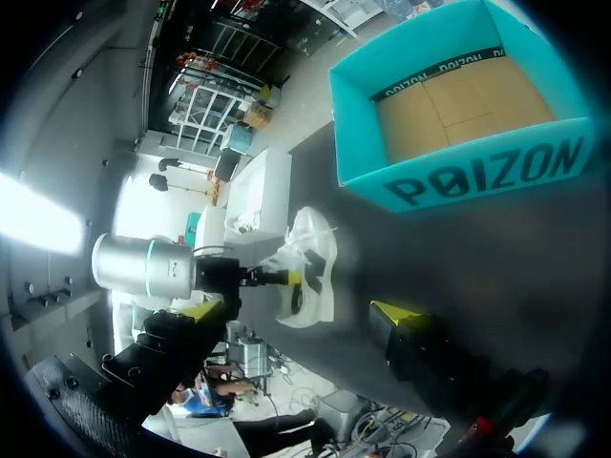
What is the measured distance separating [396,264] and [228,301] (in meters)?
0.308

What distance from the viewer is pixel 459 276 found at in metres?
0.230

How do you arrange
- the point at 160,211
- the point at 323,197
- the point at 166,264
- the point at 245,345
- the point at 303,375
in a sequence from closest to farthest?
1. the point at 166,264
2. the point at 323,197
3. the point at 303,375
4. the point at 245,345
5. the point at 160,211

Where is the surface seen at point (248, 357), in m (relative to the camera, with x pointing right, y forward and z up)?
(-0.527, 1.760, -1.330)

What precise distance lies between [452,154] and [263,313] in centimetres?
72.1

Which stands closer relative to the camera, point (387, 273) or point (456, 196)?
point (456, 196)

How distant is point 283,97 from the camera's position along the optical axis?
280.2 cm

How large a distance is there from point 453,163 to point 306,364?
1.810 ft

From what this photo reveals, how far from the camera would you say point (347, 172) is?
27.0 cm

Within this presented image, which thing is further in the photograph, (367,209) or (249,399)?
(249,399)

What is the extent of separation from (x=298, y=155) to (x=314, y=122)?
1595 mm

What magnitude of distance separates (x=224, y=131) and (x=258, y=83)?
4.493ft

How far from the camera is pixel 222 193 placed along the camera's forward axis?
13.597 feet

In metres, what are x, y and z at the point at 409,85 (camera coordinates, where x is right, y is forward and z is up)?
(0.244, 0.311, 0.321)

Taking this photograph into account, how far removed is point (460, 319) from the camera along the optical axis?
8.32 inches

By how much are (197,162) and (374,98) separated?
192.75 inches

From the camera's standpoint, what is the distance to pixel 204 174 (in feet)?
14.423

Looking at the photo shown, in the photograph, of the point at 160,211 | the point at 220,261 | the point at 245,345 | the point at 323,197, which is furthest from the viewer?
the point at 160,211

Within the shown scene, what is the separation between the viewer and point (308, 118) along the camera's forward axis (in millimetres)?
2070

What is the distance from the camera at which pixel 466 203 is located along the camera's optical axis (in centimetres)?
23.4

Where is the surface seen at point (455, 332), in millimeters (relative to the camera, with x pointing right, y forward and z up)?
(243, 211, -159)

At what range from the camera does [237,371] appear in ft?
8.299
